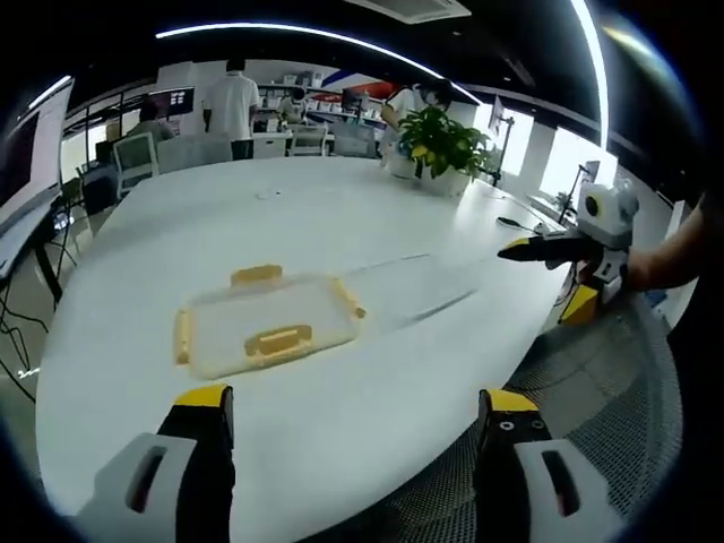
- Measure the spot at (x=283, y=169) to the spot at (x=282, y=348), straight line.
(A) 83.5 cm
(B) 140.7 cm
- (A)
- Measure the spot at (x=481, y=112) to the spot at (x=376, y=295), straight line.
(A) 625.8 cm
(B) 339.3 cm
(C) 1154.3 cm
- (A)
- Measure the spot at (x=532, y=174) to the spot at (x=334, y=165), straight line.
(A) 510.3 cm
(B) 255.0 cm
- (A)
